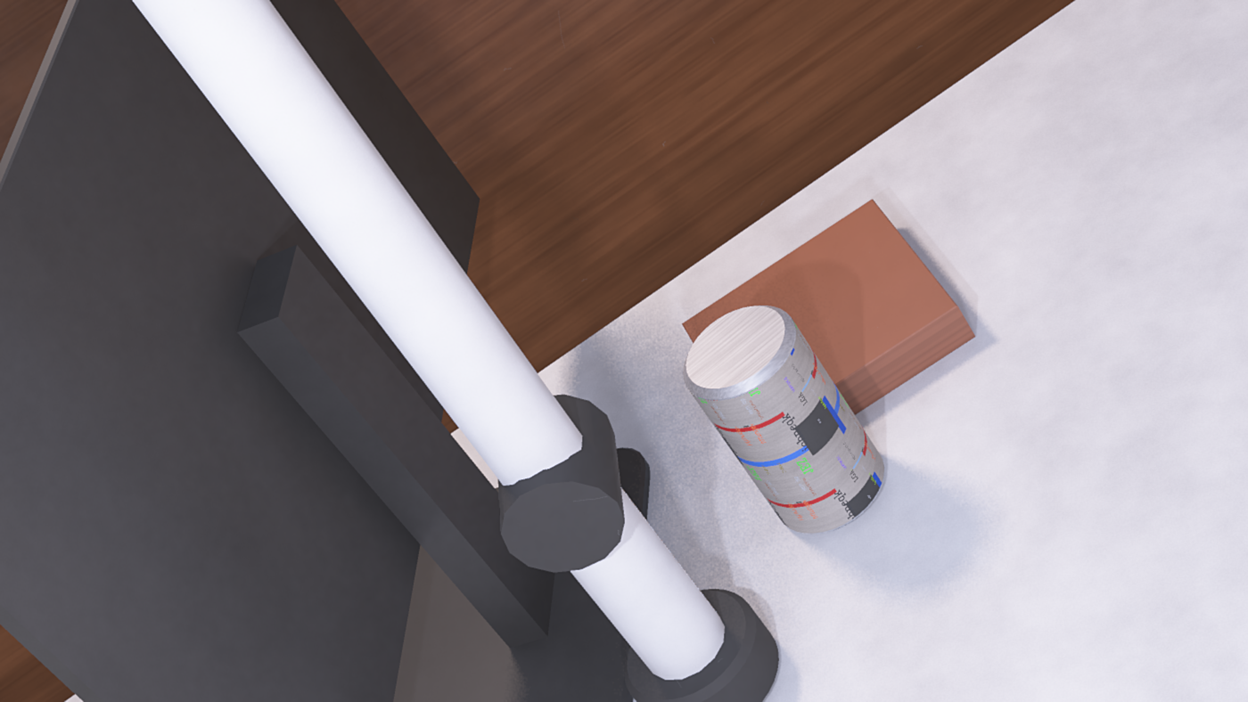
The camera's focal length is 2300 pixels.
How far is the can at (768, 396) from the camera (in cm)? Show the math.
Physical size ~ 13.3 cm
Edges: (717, 319), (851, 521)
Size in pixels = sqrt((851 - 717)**2 + (521 - 319)**2) = 242 px
Depth = focal length * physical size / size in pixels = 2300 * 13.3 / 242 = 126.4 cm
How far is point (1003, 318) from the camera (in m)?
1.308
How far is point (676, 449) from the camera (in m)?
1.372
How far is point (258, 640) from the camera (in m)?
1.084
